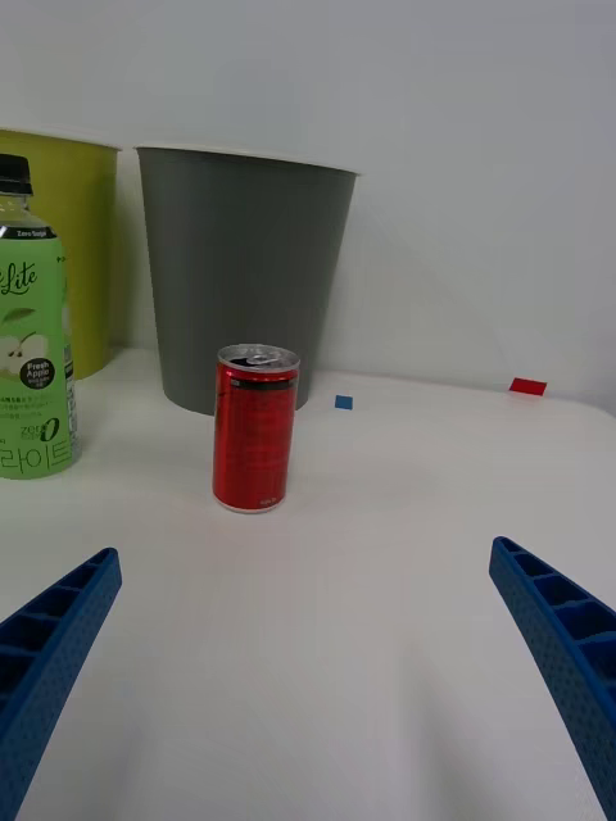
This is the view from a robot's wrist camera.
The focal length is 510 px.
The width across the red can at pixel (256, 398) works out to 2 inches.
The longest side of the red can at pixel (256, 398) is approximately 4 inches.
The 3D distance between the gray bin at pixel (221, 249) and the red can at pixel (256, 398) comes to 7 inches.
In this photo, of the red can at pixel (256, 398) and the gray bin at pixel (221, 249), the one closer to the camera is the red can.
